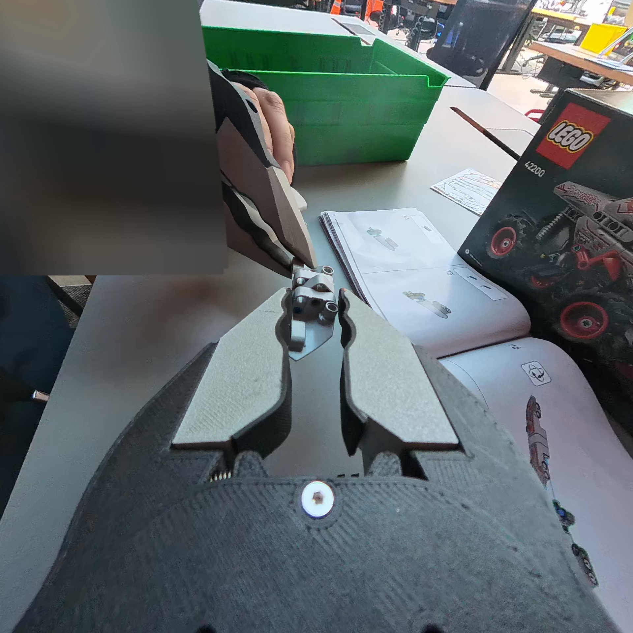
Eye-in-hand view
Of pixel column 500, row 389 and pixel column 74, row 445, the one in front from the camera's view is pixel column 74, row 445.
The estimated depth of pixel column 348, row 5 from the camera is 430.9 centimetres.
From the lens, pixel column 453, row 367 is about 18.8 centimetres away.
